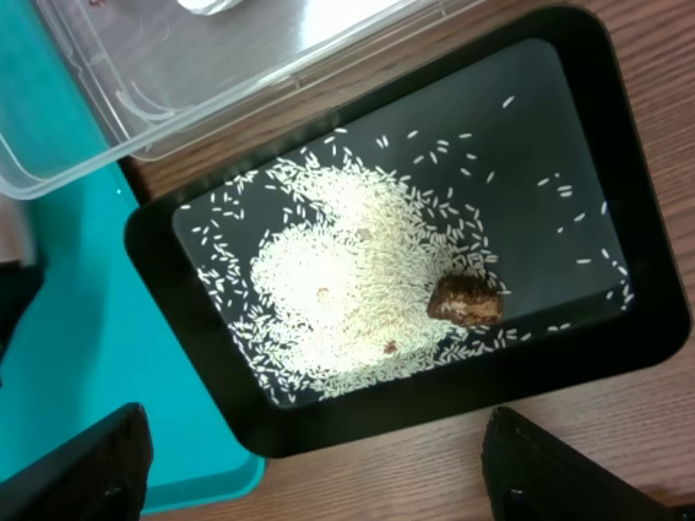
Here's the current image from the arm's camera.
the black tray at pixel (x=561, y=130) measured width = 27.3 cm
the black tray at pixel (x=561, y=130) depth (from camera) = 24.7 cm
